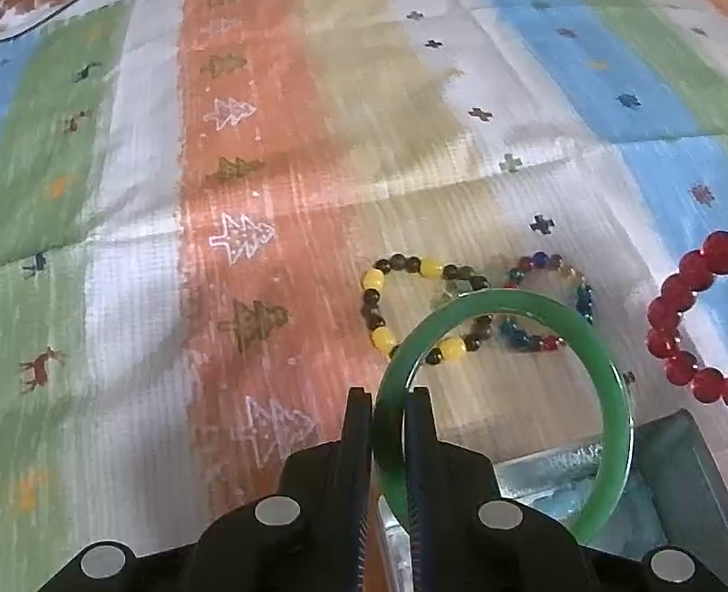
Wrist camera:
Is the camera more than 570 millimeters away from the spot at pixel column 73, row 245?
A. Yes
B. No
B
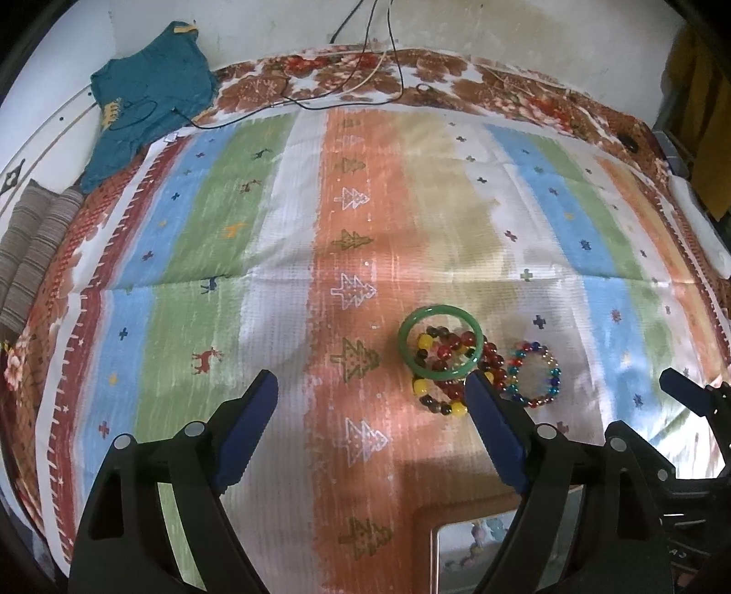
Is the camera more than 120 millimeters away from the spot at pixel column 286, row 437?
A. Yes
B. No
A
